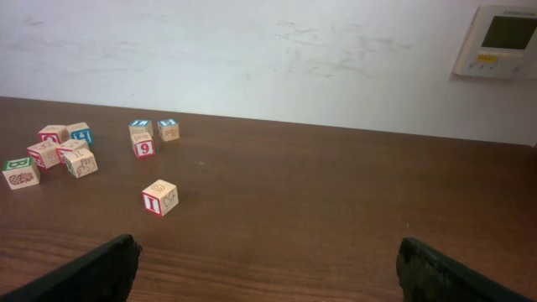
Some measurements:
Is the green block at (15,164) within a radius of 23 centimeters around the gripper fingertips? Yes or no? no
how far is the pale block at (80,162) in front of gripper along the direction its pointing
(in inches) Something like 10.8 inches.
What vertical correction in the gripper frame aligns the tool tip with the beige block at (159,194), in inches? Move 4.5 inches down.
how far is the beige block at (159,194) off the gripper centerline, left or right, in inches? 5.2 inches to the left or so.
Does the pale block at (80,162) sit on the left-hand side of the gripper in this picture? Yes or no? yes
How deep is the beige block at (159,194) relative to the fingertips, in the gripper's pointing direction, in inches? Around 8.1 inches to go.
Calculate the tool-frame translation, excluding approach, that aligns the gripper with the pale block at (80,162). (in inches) Move the gripper 10.7 inches to the left and 4.2 inches down.
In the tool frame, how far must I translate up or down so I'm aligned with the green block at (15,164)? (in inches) Move the gripper 3.9 inches down.
